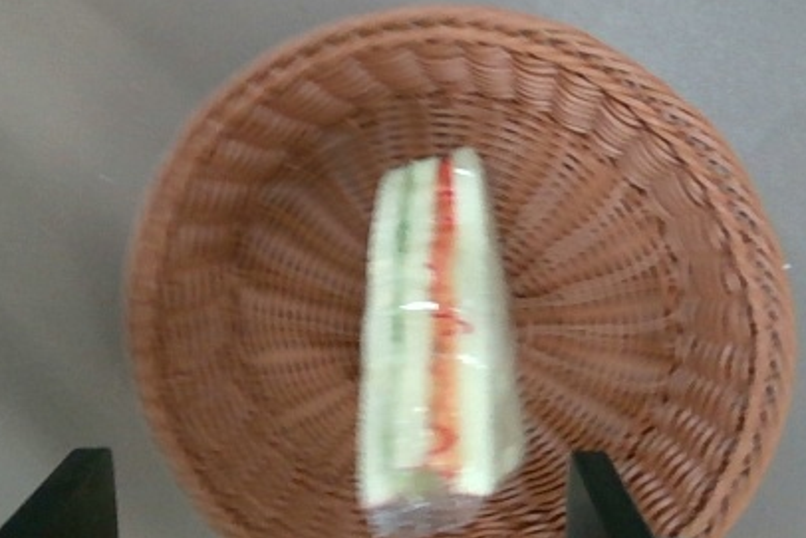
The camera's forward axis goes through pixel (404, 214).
I need the 3D location of the sandwich wedge in the camera's coordinate frame (x right, y up, z backward). What is it in centimetres?
(1.3, -4.5, -28.9)
